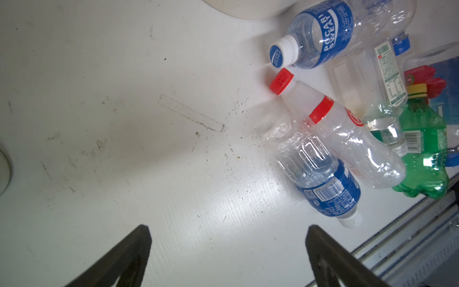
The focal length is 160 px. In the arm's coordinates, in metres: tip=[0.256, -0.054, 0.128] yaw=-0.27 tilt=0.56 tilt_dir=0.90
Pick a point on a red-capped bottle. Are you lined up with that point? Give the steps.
Red-capped bottle: at (300, 97)
Where the gripper would land: (207, 188)
Offset right in the picture ≈ 0.112 m
Offset up in the picture ≈ 0.108 m
Picture right, in the arm's axes = (cos(yaw), sin(yaw)) = (cos(-0.27), sin(-0.27)) = (0.964, -0.267)
Picture up, in the arm's axes = (-sin(yaw), cos(yaw)) = (0.267, 0.964)
Move = offset right · picture right + offset up · picture up = 0.112 · (0.964, -0.267) + 0.108 · (0.267, 0.964) = (0.137, 0.074) m
New position = tip + move = (0.256, -0.054) + (0.137, 0.074) = (0.393, 0.020) m
Length of the move = √(0.137² + 0.074²) = 0.156 m
Lined up (within 0.02 m)? 0.156 ≥ 0.02, so no
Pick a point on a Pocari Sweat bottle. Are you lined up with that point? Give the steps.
Pocari Sweat bottle: at (320, 36)
Where the gripper would land: (207, 188)
Offset right in the picture ≈ 0.116 m
Offset up in the picture ≈ 0.162 m
Picture right, in the arm's axes = (cos(yaw), sin(yaw)) = (cos(-0.27), sin(-0.27)) = (0.964, -0.267)
Picture up, in the arm's axes = (-sin(yaw), cos(yaw)) = (0.267, 0.964)
Move = offset right · picture right + offset up · picture up = 0.116 · (0.964, -0.267) + 0.162 · (0.267, 0.964) = (0.155, 0.125) m
New position = tip + move = (0.256, -0.054) + (0.155, 0.125) = (0.411, 0.071) m
Length of the move = √(0.155² + 0.125²) = 0.199 m
Lined up (within 0.02 m)? 0.199 ≥ 0.02, so no
